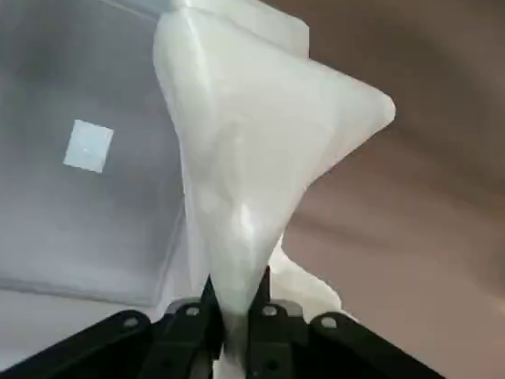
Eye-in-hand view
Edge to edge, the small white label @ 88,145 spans 37 mm.
